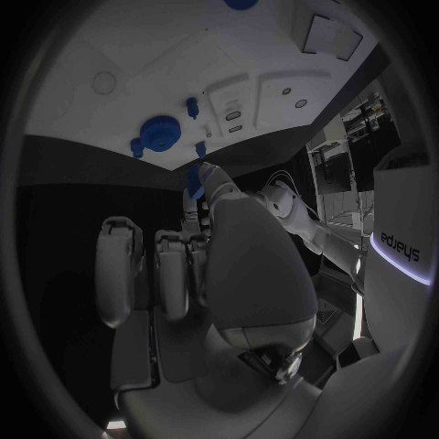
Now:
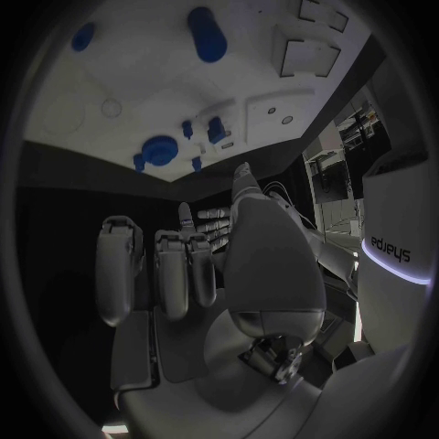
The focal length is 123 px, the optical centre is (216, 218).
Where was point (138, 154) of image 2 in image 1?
[136, 138]
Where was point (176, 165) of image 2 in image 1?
[179, 150]
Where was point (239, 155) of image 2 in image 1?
[247, 140]
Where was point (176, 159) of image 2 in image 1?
[179, 144]
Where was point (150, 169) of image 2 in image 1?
[149, 156]
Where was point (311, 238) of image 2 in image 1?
[316, 230]
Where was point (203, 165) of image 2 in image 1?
[208, 150]
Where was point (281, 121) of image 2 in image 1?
[294, 104]
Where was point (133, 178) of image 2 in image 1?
[130, 168]
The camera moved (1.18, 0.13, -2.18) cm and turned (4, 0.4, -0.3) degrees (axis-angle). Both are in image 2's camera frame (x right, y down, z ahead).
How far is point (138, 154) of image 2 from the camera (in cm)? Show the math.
Same point in image 1: (136, 138)
Lens distortion: too large to triangulate
Depth ≈ 17.2 cm
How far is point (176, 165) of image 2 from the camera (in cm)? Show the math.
Same point in image 1: (179, 150)
Lens distortion: too large to triangulate
Depth ≈ 26.3 cm
